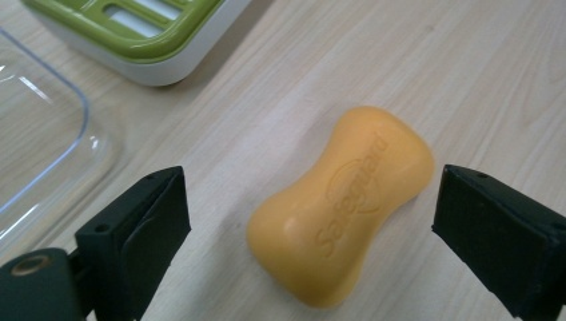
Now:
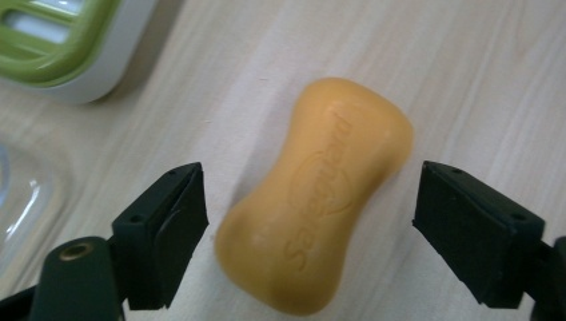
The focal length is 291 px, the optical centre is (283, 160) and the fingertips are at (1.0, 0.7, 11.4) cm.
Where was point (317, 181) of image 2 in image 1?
[353, 183]
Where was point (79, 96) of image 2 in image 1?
[152, 80]
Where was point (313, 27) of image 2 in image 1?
[356, 68]
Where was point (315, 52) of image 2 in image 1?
[356, 88]
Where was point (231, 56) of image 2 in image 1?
[284, 77]
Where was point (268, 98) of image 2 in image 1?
[311, 116]
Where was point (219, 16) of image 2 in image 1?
[280, 45]
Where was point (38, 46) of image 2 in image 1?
[129, 35]
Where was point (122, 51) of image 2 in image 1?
[198, 52]
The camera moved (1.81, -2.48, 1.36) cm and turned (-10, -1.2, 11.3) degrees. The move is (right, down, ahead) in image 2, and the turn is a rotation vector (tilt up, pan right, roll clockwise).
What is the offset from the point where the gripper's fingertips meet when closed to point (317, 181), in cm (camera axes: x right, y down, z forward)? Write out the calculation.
Match in image 1: (353, 183)
Lens distortion: small
Corrected for the turn = (353, 183) rotated by (10, 1.2, -11.3) degrees = (358, 117)
Shift in y = 117 - 181 = -64 px
Pixels from centre = 117 - 160 = -43 px
Depth = (focal length * move down - pixels from centre * move ahead) / shift = (291 * (-2.48) - (-43) * 1.36) / (-64) = (-721.68 - (-58.48)) / (-64) = -663.2 / (-64) = 10.4 cm
Right of the camera = (x - centre x) * depth / focal length = (317 - 283) * 10.4 / 291 = 1.2 cm
Down from the camera = (y - centre y) * depth / focal length = (181 - 160) * 10.4 / 291 = 0.8 cm
Offset = (right, down, depth) - fingertips = (1.2, 0.8, 10.4) - (1.0, 0.7, 11.4) = (0.2, 0.1, -1.0) cm
Between the fingers? yes
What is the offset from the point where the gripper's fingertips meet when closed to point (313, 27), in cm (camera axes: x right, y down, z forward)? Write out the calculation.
Match in image 1: (356, 68)
Lens distortion: small
Corrected for the turn = (356, 68) rotated by (10, 1.2, -11.3) degrees = (342, -7)
Shift in y = -7 - 27 = -34 px
Pixels from centre = -7 - 160 = -167 px
Depth = (focal length * move down - pixels from centre * move ahead) / shift = (291 * (-2.48) - (-167) * 1.36) / (-34) = (-721.68 - (-227.12)) / (-34) = -494.56 / (-34) = 14.5 cm
Right of the camera = (x - centre x) * depth / focal length = (313 - 283) * 14.5 / 291 = 1.5 cm
Down from the camera = (y - centre y) * depth / focal length = (27 - 160) * 14.5 / 291 = -6.6 cm
Offset = (right, down, depth) - fingertips = (1.5, -6.6, 14.5) - (1.0, 0.7, 11.4) = (0.5, -7.3, 3.1) cm
Between the fingers? no
